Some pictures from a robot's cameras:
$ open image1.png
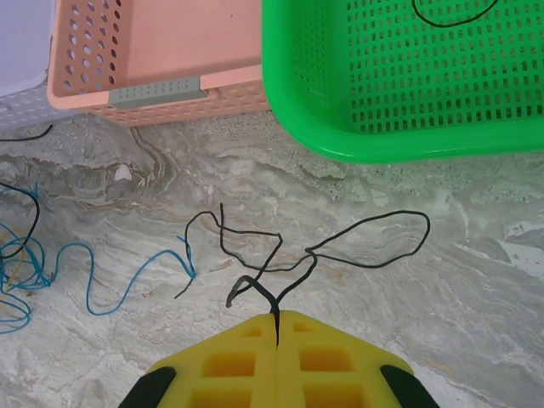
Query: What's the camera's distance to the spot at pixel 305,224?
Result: 283mm
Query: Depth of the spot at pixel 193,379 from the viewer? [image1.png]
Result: 60mm
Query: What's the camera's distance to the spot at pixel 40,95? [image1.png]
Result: 316mm
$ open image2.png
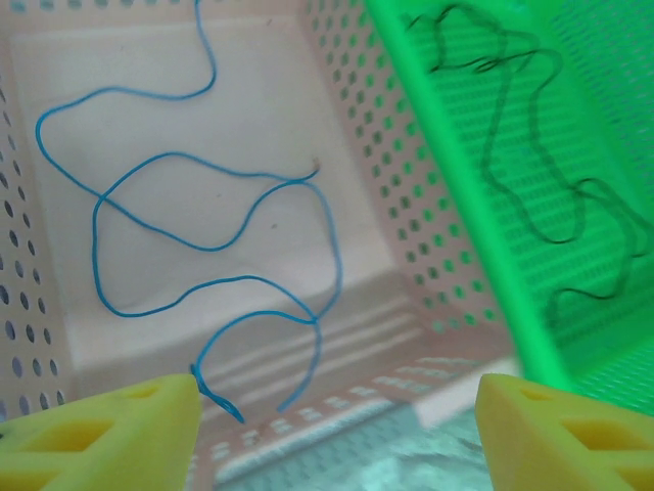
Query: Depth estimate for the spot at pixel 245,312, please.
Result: 232mm
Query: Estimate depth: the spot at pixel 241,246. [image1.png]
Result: 296mm
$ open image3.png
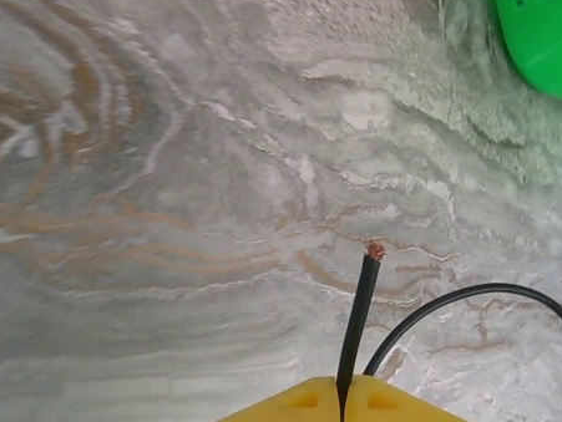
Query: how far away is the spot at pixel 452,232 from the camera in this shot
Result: 185mm
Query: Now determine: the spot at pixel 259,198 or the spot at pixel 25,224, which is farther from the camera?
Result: The spot at pixel 259,198
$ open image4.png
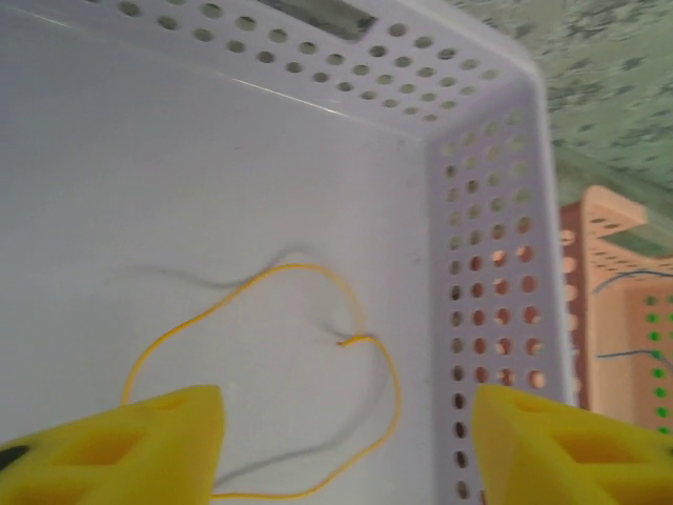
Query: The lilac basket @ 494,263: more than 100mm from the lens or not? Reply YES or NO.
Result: YES
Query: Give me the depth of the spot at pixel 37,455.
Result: 63mm
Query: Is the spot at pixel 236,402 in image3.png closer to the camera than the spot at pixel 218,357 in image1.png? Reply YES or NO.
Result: NO
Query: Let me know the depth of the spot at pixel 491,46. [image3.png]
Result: 220mm
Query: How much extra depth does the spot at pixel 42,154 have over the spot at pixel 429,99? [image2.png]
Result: 39mm
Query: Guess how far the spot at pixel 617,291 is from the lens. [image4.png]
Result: 359mm
